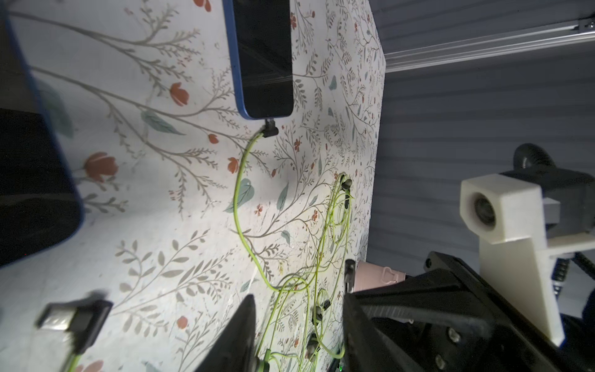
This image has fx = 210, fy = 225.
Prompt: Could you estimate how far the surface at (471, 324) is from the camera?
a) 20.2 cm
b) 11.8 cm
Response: b)

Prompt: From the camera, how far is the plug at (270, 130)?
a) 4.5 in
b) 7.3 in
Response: b)

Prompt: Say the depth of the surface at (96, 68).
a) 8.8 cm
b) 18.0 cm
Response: a)

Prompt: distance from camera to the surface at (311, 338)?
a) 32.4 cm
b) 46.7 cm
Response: a)

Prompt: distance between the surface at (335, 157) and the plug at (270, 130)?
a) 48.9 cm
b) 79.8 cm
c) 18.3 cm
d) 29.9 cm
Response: c)

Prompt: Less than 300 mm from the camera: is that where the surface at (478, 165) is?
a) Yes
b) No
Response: b)

